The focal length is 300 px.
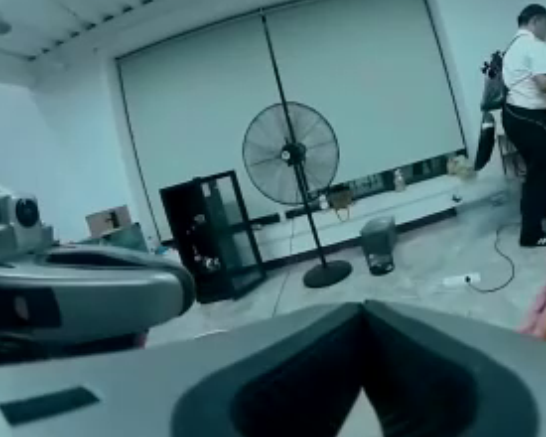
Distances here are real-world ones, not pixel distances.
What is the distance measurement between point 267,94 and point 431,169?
1.827 meters

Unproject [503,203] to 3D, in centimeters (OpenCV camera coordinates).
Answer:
(207.1, -5.0, 219.7)

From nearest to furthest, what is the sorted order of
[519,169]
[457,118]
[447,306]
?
[447,306] → [519,169] → [457,118]

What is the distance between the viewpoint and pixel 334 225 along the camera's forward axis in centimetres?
275.7

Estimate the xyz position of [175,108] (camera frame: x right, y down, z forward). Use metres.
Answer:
(-1.012, -1.054, 2.912)

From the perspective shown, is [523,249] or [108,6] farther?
[108,6]

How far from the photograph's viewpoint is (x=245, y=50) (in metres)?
2.654

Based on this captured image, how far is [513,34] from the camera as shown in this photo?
191.5 centimetres

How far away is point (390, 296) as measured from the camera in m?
1.804

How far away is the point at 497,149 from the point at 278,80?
2.294 meters

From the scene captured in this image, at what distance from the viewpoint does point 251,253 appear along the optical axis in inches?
110.24

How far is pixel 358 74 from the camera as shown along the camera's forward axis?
254.1 cm

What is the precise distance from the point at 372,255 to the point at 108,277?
227.9cm

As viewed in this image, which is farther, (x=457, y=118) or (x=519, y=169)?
(x=457, y=118)

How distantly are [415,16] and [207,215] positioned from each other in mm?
2723

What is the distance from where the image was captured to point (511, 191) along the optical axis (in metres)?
2.138

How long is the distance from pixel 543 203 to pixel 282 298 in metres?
1.977

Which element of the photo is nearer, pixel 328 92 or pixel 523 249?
pixel 523 249

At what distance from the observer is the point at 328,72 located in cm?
259.2

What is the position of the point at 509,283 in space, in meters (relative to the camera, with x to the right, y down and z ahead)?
(1.279, 0.435, 1.349)

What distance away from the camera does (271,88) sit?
2.719 m

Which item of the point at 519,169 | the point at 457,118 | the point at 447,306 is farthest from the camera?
the point at 457,118

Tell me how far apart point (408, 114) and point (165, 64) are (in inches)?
98.74
